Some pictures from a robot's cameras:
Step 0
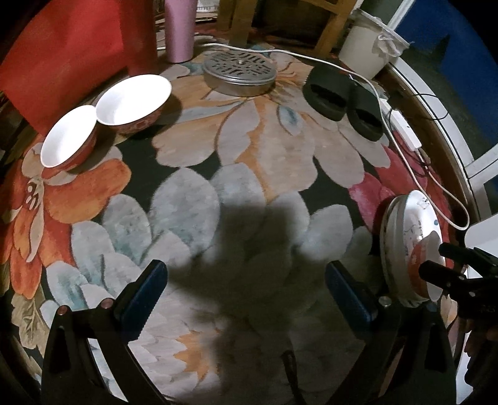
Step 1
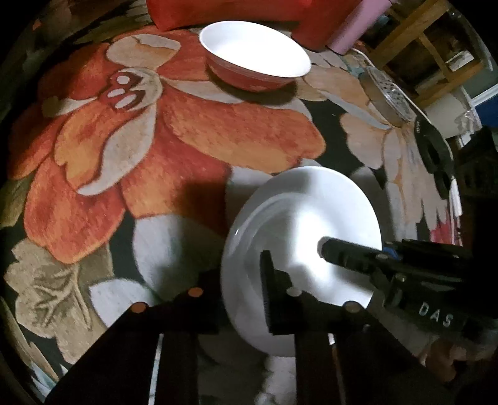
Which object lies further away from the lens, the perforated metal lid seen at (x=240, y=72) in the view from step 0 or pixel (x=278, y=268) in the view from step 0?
Farther: the perforated metal lid seen at (x=240, y=72) in the view from step 0
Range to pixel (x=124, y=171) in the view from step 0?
Estimated at 20.7 cm.
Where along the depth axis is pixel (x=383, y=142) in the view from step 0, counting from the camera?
The depth is 34.6 cm.
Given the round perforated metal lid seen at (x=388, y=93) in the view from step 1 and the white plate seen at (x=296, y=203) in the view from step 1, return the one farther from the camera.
The round perforated metal lid is the more distant one.
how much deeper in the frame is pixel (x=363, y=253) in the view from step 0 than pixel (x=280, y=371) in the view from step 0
The gap is 7.4 cm.
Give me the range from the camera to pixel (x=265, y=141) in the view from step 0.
The camera is 26.5 cm from pixel (x=265, y=141) in the view from step 0.
